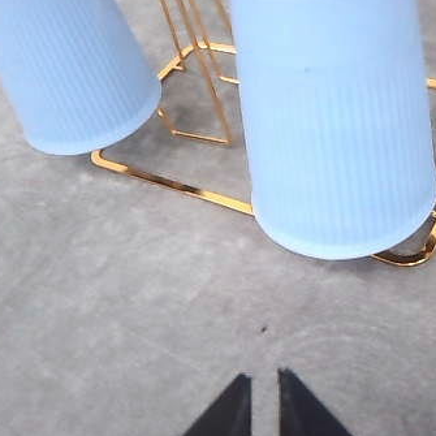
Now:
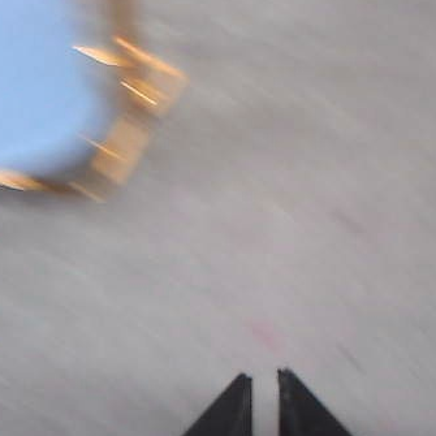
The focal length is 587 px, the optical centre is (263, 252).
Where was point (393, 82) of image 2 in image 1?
out of view
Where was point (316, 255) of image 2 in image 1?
out of view
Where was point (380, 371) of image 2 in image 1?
out of view
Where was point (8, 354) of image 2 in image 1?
out of view
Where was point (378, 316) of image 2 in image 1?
out of view
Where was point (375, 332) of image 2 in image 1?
out of view
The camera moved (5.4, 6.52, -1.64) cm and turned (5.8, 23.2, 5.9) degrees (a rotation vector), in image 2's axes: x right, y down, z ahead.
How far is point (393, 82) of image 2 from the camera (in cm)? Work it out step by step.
Match in image 1: out of view, so can't triangulate
Estimated depth ≈ 36.7 cm
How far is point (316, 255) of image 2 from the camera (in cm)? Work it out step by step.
Match in image 1: out of view, so can't triangulate
Estimated depth ≈ 27.1 cm
